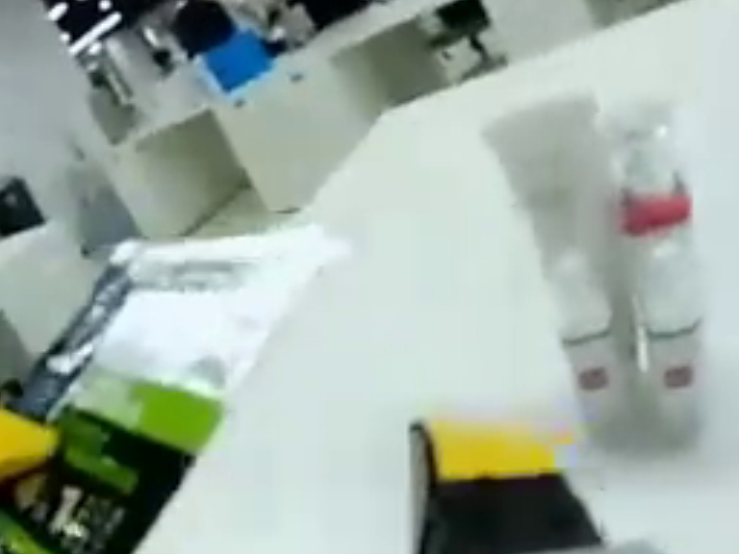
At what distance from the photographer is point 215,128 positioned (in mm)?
3871

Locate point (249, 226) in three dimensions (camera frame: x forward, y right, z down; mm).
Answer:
(3279, -657, -277)

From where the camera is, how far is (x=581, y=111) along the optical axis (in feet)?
0.901

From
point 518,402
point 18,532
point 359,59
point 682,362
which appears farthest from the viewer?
point 359,59

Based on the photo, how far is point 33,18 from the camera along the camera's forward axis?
399.3cm

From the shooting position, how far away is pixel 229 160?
155.63 inches

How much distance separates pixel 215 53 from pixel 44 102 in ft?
6.671

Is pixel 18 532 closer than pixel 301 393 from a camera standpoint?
Yes

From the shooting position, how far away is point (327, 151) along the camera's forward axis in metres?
2.871

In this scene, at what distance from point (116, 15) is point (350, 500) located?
211.30 inches

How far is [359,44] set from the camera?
2805 millimetres

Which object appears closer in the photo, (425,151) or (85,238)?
(425,151)

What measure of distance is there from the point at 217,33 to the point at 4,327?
2.421m

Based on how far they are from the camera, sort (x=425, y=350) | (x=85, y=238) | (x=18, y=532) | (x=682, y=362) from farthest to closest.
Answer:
(x=85, y=238)
(x=425, y=350)
(x=682, y=362)
(x=18, y=532)

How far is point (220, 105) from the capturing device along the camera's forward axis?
296.9 cm

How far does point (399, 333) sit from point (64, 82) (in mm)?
4648

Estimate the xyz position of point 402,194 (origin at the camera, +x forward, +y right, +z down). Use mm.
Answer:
(800, 45, -106)

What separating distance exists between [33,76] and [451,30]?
318.7 cm

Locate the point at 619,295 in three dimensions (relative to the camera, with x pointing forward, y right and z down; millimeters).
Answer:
(295, 130, 14)

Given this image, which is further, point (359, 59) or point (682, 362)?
point (359, 59)

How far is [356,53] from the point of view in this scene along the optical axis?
2776 millimetres

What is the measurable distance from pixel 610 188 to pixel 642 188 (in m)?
0.017

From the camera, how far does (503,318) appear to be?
486 mm
